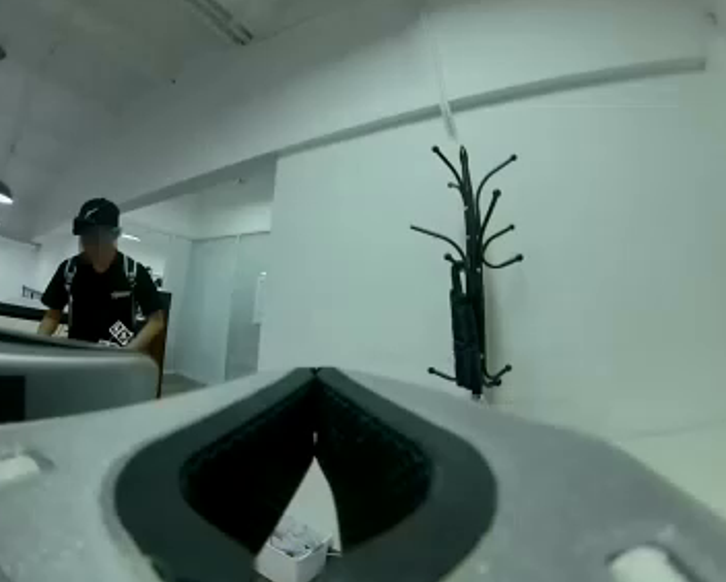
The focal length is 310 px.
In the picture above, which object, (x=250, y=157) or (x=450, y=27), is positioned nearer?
(x=450, y=27)

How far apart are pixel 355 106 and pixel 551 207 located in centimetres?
113.0

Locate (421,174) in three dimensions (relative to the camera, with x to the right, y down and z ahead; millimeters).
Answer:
(288, -534, 1393)

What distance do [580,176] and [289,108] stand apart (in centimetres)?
169.1

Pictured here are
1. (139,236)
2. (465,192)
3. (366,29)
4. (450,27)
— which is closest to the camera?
(465,192)

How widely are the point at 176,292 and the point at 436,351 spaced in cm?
515.1

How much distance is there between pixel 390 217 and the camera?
4.723 feet

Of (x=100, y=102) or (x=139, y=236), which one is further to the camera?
(x=139, y=236)

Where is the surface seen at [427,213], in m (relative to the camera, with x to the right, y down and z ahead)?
(0.297, -0.336, 1.367)

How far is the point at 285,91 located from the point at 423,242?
144.3cm

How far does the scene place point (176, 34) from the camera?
2030mm

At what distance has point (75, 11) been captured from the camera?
1430 mm

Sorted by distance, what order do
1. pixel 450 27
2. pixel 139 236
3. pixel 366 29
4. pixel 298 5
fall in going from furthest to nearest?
1. pixel 139 236
2. pixel 298 5
3. pixel 366 29
4. pixel 450 27

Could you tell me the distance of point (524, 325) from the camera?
1166 millimetres

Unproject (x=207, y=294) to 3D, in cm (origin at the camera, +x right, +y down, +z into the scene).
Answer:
(-263.7, 14.4, 500.1)

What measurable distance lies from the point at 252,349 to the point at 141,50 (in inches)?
165.20

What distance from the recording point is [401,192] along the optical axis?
1.431 meters

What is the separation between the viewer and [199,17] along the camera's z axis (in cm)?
189.1

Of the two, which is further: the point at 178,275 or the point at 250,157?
the point at 178,275

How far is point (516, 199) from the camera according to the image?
1208 mm

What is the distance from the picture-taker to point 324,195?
1.617 m

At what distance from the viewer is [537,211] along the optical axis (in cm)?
117.0

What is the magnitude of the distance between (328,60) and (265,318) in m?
1.682
